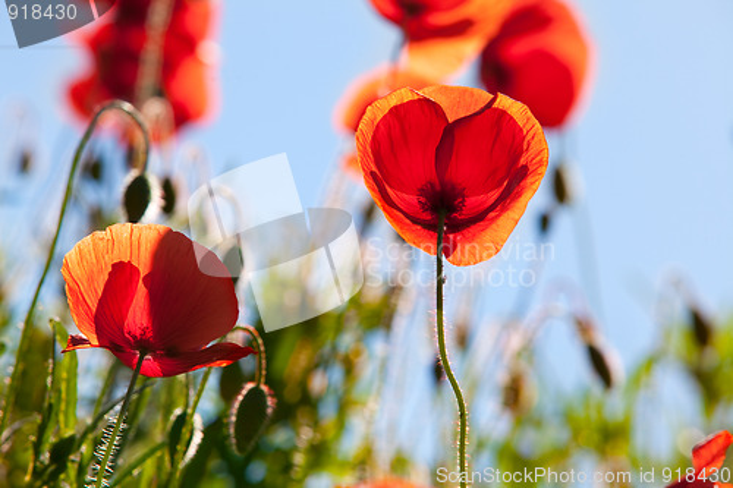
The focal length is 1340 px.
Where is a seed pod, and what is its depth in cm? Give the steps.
Location: (249, 416)
Endpoints: (236, 452), (261, 384)
Span in the image = sqrt((261 - 236)**2 + (452 - 384)**2) = 72 px
Actual span ~ 2.3 cm
Distance from the camera = focal length * actual span / span in the image = 1340 * 2.3 / 72 = 42.8 cm
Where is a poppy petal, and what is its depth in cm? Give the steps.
Location: (150, 287)
Endpoints: (62, 270), (238, 309)
Span in the image = sqrt((238 - 62)**2 + (309 - 270)**2) = 180 px
Actual span ~ 5.2 cm
Distance from the camera = focal length * actual span / span in the image = 1340 * 5.2 / 180 = 38.7 cm
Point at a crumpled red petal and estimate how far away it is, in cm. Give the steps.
Location: (183, 359)
Endpoints: (125, 364), (254, 352)
Span in the image = sqrt((254 - 125)**2 + (364 - 352)**2) = 130 px
Actual span ~ 3.7 cm
Distance from the camera = focal length * actual span / span in the image = 1340 * 3.7 / 130 = 38.1 cm
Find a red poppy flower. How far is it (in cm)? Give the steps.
Location: (452, 166)
Endpoints: (359, 125), (528, 201)
Span in the image = sqrt((528 - 359)**2 + (201 - 125)**2) = 185 px
Actual span ~ 5.4 cm
Distance from the camera = focal length * actual span / span in the image = 1340 * 5.4 / 185 = 39.1 cm
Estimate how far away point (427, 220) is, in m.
0.40
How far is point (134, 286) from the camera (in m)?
0.39
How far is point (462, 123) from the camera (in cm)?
37.9
